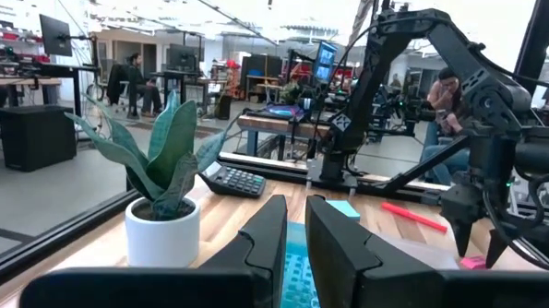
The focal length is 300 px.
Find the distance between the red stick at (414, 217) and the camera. 646 mm.
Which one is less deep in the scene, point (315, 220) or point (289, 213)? Point (315, 220).
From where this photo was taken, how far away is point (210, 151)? 413 mm.
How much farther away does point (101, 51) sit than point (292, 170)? 4104 mm.
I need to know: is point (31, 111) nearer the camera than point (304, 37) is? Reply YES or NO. YES.
